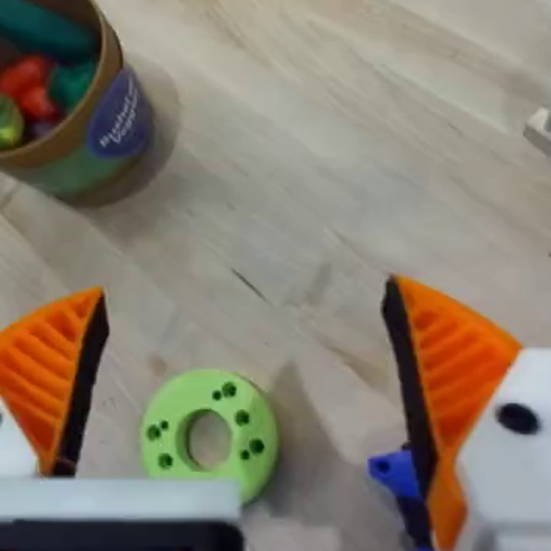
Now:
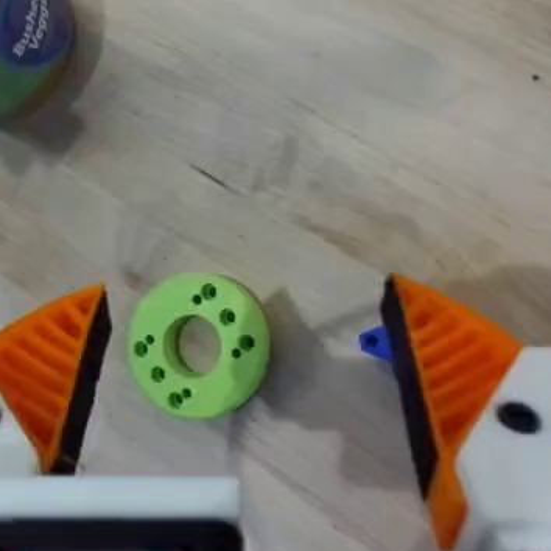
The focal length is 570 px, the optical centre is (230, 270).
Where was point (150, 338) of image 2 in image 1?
[164, 424]
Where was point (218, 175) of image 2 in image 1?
[256, 283]
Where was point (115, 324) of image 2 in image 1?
[132, 403]
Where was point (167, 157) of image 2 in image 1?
[211, 259]
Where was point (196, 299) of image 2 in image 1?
[216, 395]
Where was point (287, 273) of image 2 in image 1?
[304, 386]
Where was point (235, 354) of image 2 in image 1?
[244, 455]
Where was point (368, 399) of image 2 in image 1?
[362, 523]
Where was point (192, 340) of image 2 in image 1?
[204, 434]
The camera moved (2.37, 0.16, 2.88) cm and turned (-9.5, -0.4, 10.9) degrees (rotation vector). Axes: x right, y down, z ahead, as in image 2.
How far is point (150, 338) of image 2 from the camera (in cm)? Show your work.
Match in image 1: (164, 424)
Lens distortion: small
Corrected for the turn = (164, 424) rotated by (9.5, 0.4, -10.9) degrees = (191, 335)
Disparity in x = 191 - 150 = 41 px
Pixels from centre = 191 - 230 = -39 px
Depth = (focal length * move right - pixels from centre * move ahead) / disparity = (570 * 2.37 - (-39) * 2.88) / 41 = (1350.9 - (-112.32)) / 41 = 1463.22 / 41 = 35.7 cm
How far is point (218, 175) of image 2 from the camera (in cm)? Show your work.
Match in image 1: (256, 283)
Lens distortion: small
Corrected for the turn = (256, 283) rotated by (9.5, 0.4, -10.9) degrees = (253, 183)
Disparity in x = 253 - 218 = 35 px
Pixels from centre = 253 - 230 = 23 px
Depth = (focal length * move right - pixels from centre * move ahead) / disparity = (570 * 2.37 - 23 * 2.88) / 35 = (1350.9 - 66.24) / 35 = 1284.66 / 35 = 36.7 cm
